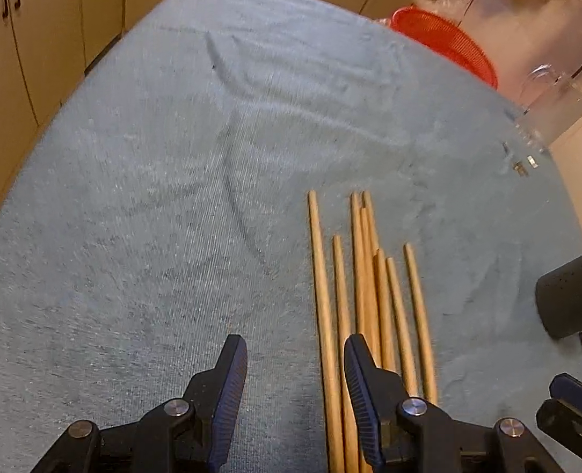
Input: hey which is further back, the surface at (x=531, y=119) or the blue cloth at pixel (x=165, y=223)
Output: The surface at (x=531, y=119).
Input: At what distance from the camera does the surface at (x=499, y=138) appear?
Output: Around 40.6 centimeters.
Input: whats closer to the camera the surface at (x=145, y=97) or the surface at (x=526, y=176)
Output: The surface at (x=145, y=97).
Input: Measure the straight-line distance from the surface at (x=51, y=188) to the blue cloth at pixel (x=165, y=223).
Output: Around 8.6 centimeters.
Input: Quick one: depth of the surface at (x=51, y=188)?
Output: Around 17.4 centimeters.
Input: Say how far the surface at (x=499, y=138) is from the surface at (x=531, y=119).
Output: Around 13.1 centimeters.
